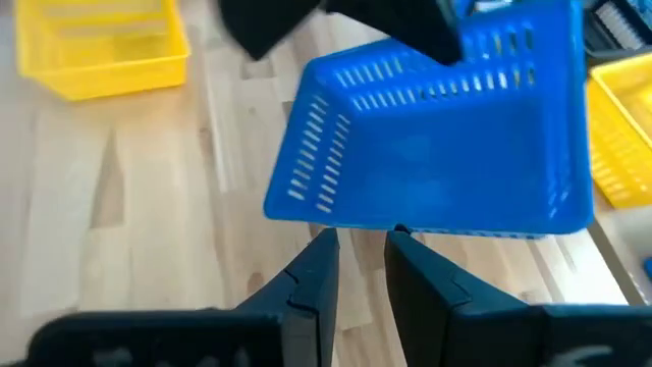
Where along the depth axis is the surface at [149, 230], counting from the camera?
Roughly 32.8 cm.

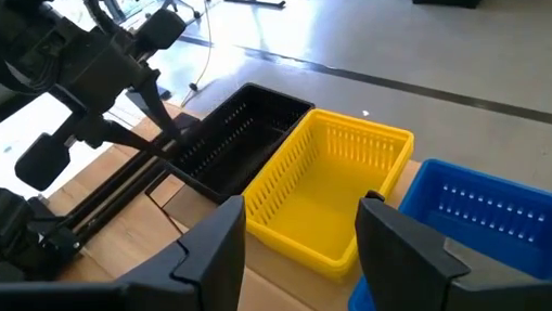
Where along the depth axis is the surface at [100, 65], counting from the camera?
Roughly 28.6 cm.

